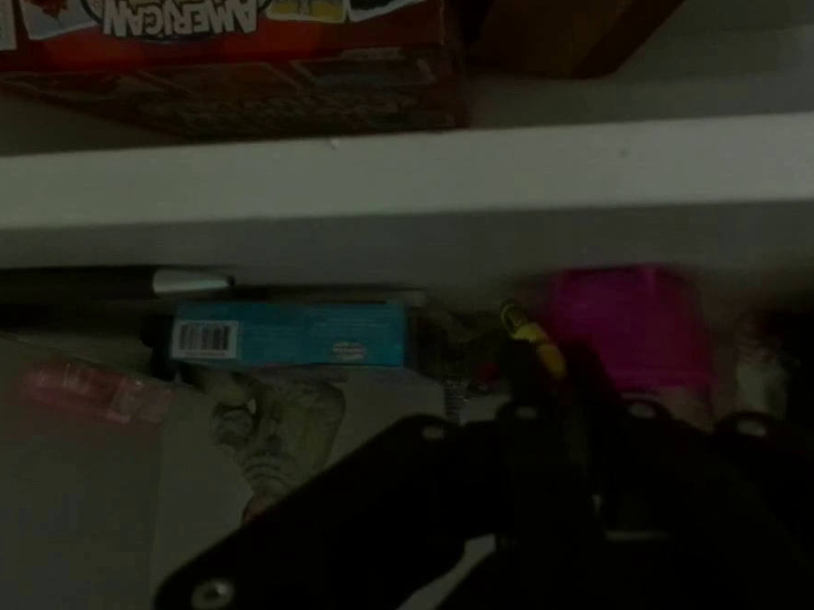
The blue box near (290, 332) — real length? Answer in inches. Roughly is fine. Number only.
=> 3
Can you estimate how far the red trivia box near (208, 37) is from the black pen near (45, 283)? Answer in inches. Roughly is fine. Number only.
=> 7
